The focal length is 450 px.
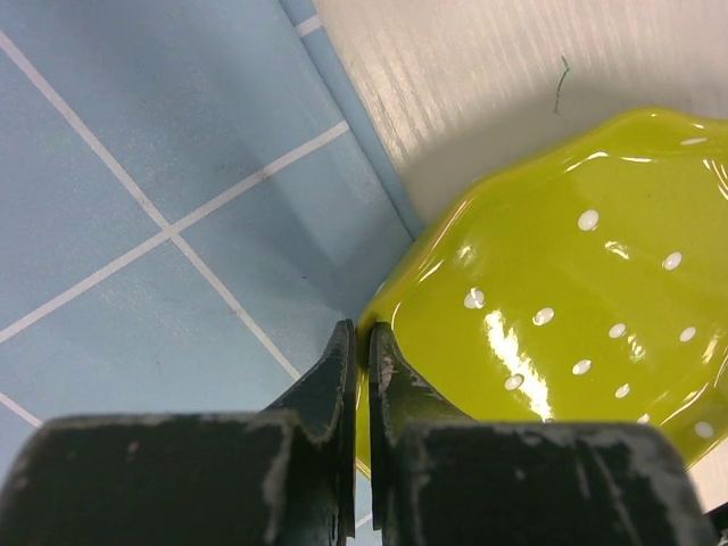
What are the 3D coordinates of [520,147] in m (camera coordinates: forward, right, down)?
(0.144, 0.049, -0.041)

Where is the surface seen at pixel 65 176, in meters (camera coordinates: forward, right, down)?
(0.121, -0.084, -0.026)

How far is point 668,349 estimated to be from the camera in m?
0.19

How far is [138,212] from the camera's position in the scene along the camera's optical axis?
129 millimetres

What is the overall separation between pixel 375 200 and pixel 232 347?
0.07 meters

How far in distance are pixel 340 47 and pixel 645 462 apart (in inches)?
4.72

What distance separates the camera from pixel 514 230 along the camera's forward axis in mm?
149

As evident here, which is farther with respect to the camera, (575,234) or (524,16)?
(575,234)

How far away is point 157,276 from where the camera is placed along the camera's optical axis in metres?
0.14

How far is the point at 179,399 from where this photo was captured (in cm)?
16.2

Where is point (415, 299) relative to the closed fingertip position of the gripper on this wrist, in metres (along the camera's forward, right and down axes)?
(0.005, 0.018, -0.010)

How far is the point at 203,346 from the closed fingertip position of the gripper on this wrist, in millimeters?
57

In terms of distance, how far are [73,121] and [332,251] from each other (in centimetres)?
8.0

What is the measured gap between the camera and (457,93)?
133mm

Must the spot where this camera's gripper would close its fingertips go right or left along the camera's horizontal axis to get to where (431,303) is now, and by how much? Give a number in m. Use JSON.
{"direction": "right", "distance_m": 0.024}

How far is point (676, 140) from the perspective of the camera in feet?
0.47

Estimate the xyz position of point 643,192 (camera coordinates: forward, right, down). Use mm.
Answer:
(152, 94, -27)

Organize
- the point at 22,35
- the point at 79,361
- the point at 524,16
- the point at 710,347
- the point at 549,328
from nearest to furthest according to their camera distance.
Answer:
the point at 22,35
the point at 524,16
the point at 79,361
the point at 549,328
the point at 710,347

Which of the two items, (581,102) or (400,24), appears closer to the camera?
(400,24)

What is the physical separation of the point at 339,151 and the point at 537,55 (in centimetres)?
6.6

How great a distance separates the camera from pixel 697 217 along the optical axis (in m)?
0.16

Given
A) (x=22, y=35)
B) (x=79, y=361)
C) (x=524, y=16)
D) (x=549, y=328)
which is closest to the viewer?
(x=22, y=35)

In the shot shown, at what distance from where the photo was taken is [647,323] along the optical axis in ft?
0.60

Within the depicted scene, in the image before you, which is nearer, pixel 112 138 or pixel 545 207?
pixel 112 138

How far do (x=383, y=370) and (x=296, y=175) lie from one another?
6.7 cm

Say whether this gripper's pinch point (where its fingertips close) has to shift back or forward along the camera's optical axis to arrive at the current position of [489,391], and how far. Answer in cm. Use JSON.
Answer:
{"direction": "forward", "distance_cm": 3.0}

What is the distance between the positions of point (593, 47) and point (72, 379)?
0.20 meters
